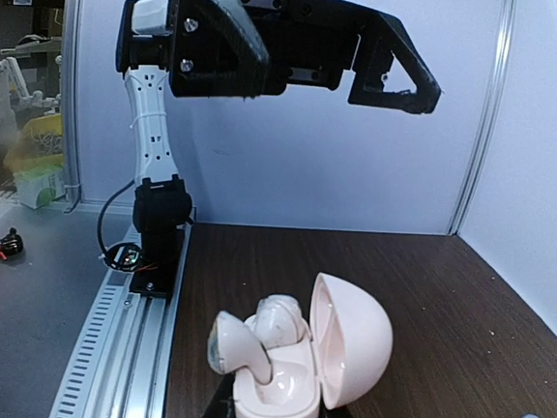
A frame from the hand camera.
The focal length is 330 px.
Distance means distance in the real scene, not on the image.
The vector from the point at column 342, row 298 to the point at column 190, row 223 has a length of 60.7 cm.
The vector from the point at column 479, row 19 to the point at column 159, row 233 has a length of 87.0 cm.
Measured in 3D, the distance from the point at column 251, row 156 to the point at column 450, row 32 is 56.4 cm.
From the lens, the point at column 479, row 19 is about 62.1 cm away.
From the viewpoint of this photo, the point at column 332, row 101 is 67.3 cm away.
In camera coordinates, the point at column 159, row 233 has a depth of 49.3 cm.
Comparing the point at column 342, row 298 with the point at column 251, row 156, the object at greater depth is the point at column 251, row 156.
